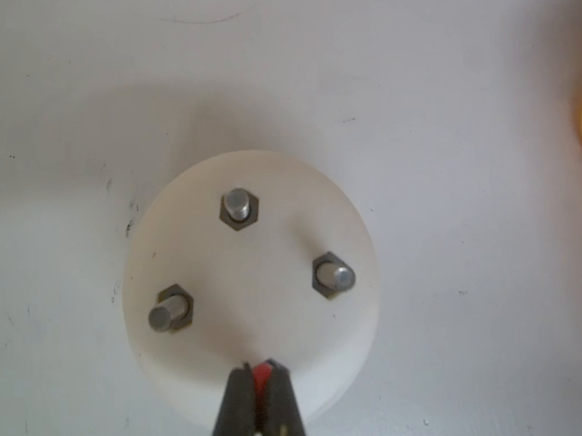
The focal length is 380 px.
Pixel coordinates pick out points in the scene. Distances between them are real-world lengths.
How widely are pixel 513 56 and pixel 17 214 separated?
35.6cm

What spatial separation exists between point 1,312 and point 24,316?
0.014m

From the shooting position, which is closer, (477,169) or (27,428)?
(27,428)

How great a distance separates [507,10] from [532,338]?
215mm

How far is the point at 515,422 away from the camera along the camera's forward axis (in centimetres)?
25.9

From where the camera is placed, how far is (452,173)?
0.268 meters

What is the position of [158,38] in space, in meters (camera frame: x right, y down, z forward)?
(-0.094, -0.119, 0.253)

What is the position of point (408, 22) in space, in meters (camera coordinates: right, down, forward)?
(0.085, -0.135, 0.274)

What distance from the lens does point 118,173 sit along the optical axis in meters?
0.242

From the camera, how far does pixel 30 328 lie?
23.0cm

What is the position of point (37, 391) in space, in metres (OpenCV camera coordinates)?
(-0.152, 0.096, 0.228)

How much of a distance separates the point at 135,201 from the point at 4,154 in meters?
0.092

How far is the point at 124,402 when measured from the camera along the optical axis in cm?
23.3

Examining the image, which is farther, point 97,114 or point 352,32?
point 352,32

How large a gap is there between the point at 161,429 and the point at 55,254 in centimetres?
11.9

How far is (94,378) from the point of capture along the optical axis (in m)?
0.232

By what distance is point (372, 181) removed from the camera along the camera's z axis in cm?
26.1

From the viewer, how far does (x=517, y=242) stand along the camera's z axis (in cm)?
26.9

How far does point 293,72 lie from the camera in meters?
0.261

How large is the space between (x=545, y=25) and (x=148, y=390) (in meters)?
0.360

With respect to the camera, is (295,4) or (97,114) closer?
(97,114)
